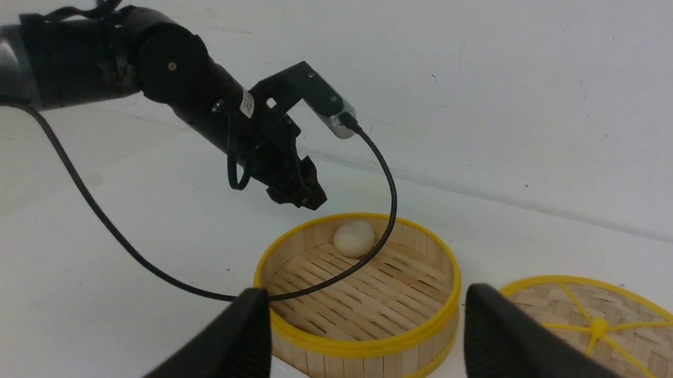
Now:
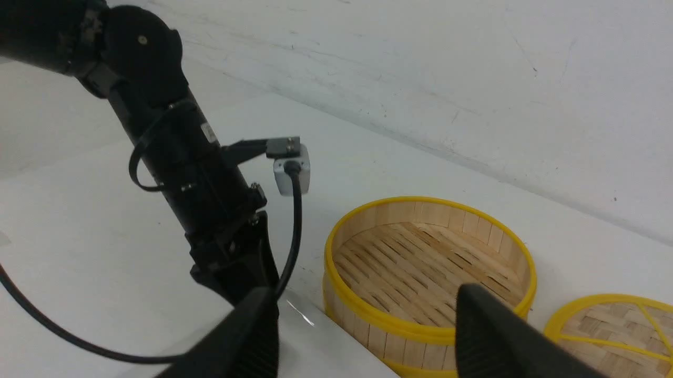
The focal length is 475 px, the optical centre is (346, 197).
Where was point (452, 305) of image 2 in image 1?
[387, 315]
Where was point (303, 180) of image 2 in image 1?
moved
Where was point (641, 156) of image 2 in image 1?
[541, 143]
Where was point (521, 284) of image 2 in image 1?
[448, 282]
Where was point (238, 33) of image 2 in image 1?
hidden
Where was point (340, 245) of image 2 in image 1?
[271, 275]
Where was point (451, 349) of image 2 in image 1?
[388, 360]
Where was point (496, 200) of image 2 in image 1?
[419, 204]
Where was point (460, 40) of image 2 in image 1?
[361, 57]
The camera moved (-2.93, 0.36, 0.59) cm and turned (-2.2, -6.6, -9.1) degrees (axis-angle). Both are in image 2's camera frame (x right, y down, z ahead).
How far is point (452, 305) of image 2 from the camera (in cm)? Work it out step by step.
In image 1: (387, 315)
Lens distortion: small
Corrected for the turn = (387, 315) rotated by (2.2, 6.6, 9.1) degrees = (424, 307)
Disparity in x = 424 - 452 = -28 px
Pixels from centre = 424 - 346 = 78 px
Depth = (focal length * move right - pixels from centre * move ahead) / disparity = (475 * (-2.93) - 78 * 0.59) / (-28) = (-1391.75 - 46.02) / (-28) = -1437.77 / (-28) = 51.3 cm
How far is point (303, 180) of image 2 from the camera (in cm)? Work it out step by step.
In image 1: it moved, so can't triangulate
Depth by eye ~ 40.1 cm
